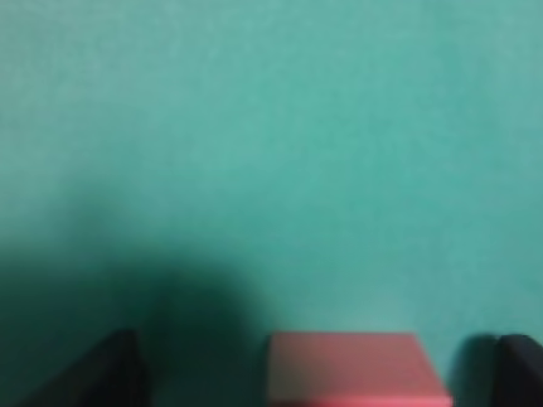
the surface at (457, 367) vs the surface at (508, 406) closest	the surface at (508, 406)
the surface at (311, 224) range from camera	127 mm
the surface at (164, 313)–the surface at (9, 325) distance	31 mm
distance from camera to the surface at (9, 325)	133 mm
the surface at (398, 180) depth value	126 mm
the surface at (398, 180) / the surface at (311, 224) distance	20 mm
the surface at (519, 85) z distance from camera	122 mm
